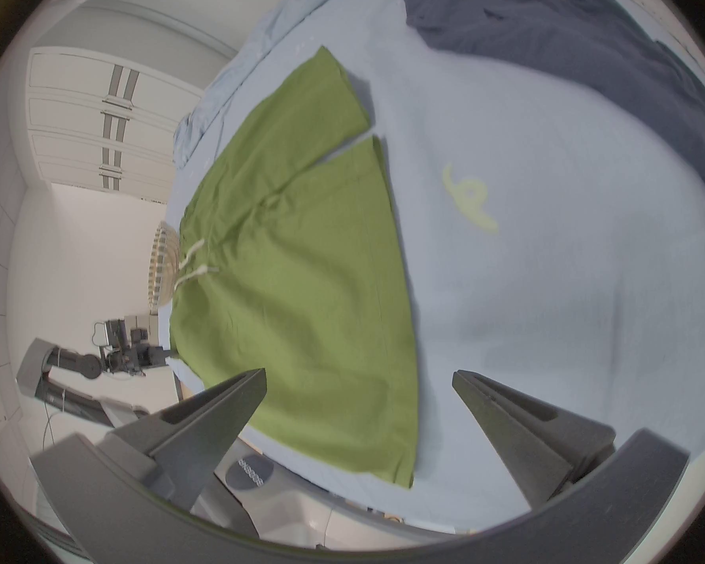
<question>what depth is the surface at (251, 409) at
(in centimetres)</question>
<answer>7.7</answer>
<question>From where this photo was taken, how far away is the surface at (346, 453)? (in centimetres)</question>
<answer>13.2</answer>
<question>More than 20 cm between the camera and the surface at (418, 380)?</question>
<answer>No.</answer>
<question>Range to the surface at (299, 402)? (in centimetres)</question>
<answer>15.6</answer>
